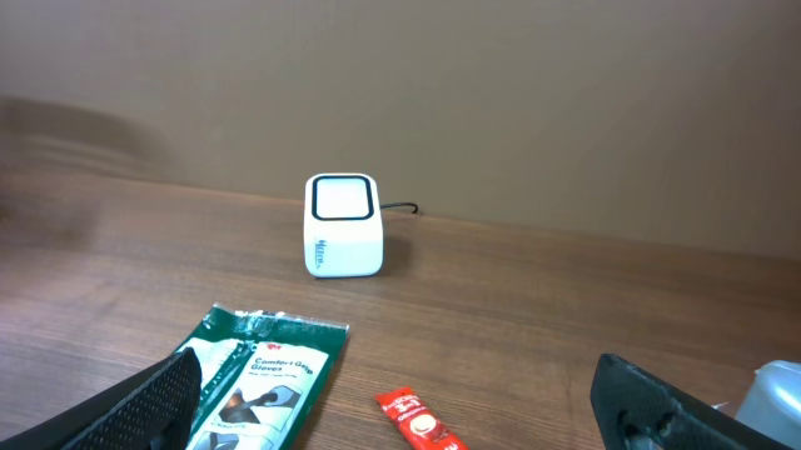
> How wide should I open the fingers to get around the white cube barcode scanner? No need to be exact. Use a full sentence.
Edge to edge, the white cube barcode scanner spans 0.09 m.
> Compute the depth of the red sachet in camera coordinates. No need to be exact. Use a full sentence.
From where the picture was taken, the red sachet is about 0.28 m away.
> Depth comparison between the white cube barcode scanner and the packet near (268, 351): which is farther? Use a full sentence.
From the camera's viewpoint, the farther of the white cube barcode scanner and the packet near (268, 351) is the white cube barcode scanner.
